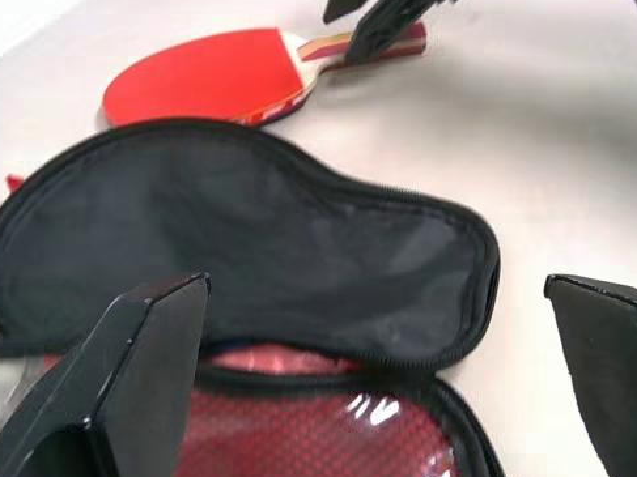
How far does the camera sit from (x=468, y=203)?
0.28m

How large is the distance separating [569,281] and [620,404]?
2.7cm

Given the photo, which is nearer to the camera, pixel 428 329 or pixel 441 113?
pixel 428 329

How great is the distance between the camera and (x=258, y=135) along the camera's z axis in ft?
1.04

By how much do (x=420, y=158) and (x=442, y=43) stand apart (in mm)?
148

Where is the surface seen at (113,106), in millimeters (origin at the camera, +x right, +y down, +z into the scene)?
(-156, -100, 396)

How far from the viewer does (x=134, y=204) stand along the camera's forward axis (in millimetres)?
295

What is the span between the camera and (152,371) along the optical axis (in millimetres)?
72

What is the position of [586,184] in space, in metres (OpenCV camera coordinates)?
(0.146, -0.029, 0.273)

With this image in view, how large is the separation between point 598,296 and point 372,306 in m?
0.14

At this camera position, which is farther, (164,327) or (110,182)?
(110,182)

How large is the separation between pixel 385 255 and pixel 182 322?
0.17 meters

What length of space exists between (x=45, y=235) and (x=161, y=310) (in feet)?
0.79

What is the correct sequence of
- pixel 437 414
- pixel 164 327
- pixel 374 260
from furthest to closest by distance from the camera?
pixel 374 260 > pixel 437 414 > pixel 164 327

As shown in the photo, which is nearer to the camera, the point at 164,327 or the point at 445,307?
the point at 164,327

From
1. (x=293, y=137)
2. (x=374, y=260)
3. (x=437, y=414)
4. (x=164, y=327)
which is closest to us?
(x=164, y=327)

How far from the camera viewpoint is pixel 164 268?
25.9 cm

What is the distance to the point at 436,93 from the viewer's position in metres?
0.36

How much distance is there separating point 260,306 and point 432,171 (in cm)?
13.4

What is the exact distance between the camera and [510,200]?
10.77 inches

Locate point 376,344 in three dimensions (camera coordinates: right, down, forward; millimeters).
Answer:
(23, 42, 203)

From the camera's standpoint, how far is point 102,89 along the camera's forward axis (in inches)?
17.75

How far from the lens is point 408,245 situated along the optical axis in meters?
0.25
